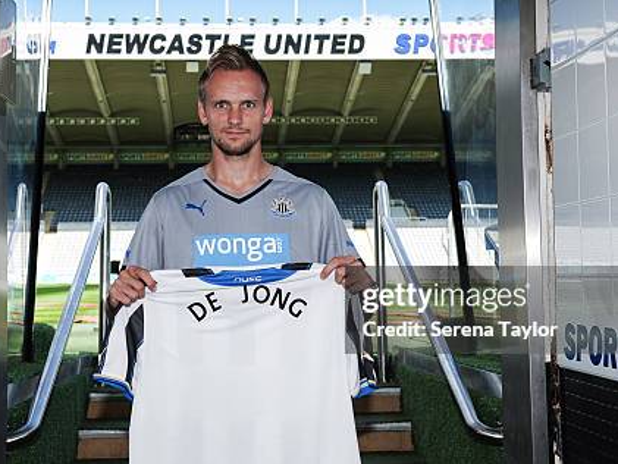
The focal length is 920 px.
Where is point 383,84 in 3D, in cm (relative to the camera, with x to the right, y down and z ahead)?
(32, -64, 402)

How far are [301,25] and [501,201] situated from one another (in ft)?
4.13

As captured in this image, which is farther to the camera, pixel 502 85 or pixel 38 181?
pixel 38 181

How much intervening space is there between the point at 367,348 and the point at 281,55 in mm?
1406

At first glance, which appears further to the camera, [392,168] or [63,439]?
[392,168]

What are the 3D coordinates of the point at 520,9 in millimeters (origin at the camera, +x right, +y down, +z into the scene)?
(686, -722, 3027)

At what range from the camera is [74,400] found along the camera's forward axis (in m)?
3.86

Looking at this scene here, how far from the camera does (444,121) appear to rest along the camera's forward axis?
4.99m

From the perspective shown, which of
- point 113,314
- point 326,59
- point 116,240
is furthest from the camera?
point 326,59

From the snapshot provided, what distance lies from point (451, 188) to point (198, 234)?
1.94 metres

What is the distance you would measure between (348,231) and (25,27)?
5.27 feet

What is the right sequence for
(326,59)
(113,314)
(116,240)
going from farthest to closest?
(326,59) → (116,240) → (113,314)

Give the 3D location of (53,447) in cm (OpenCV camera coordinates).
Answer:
(-101, 85, 361)

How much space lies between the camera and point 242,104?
331 centimetres

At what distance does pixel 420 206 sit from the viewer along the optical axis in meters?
4.88

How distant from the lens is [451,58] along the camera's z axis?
4.83 meters

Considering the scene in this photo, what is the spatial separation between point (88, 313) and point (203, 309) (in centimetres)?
112

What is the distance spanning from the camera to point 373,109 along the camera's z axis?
4.76 meters

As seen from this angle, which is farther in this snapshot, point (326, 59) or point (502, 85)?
point (326, 59)

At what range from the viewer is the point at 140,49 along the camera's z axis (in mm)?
3944

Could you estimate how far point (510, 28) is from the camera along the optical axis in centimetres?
310

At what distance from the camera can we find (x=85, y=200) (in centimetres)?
387

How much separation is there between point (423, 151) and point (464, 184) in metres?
0.41
